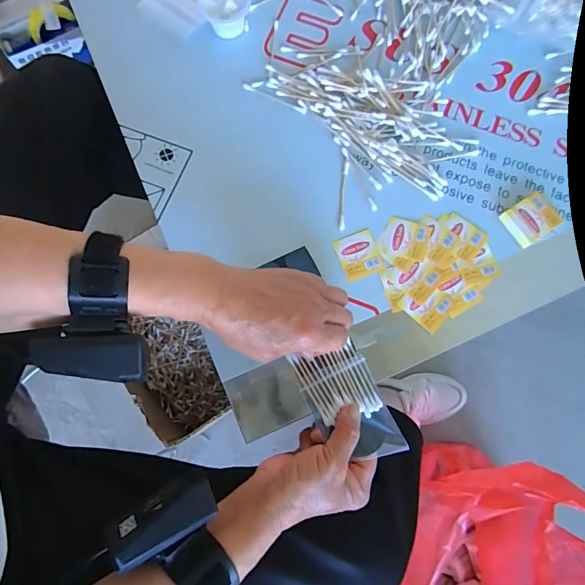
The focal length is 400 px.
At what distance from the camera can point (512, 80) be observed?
43.7cm

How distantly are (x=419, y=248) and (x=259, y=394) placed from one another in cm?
20.8

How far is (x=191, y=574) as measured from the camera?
0.264 m

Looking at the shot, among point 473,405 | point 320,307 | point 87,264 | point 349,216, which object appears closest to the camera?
point 87,264

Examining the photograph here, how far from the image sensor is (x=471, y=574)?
694 mm

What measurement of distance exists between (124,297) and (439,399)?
25.67 inches

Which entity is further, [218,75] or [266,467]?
[218,75]

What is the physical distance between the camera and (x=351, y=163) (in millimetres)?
412

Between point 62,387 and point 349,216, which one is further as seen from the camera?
point 62,387

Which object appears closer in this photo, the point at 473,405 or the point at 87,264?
the point at 87,264

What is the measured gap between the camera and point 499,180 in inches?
16.33

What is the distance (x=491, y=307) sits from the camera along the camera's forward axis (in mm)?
387

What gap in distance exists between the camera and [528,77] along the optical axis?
437 millimetres

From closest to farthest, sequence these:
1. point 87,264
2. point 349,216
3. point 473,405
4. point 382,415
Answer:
point 87,264 < point 382,415 < point 349,216 < point 473,405

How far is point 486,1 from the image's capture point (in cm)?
42.2

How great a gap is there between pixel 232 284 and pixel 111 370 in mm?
102

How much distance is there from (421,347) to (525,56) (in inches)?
13.61

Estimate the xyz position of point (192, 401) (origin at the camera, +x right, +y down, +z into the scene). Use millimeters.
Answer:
(-186, 202, 748)

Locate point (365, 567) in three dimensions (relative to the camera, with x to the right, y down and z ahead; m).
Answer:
(0.061, 0.227, 0.332)

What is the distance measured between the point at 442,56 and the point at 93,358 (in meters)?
0.459

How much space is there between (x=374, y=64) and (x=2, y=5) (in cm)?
92.5

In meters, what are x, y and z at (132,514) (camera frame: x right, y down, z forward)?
(-0.107, 0.149, 0.270)

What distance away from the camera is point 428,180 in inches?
16.10
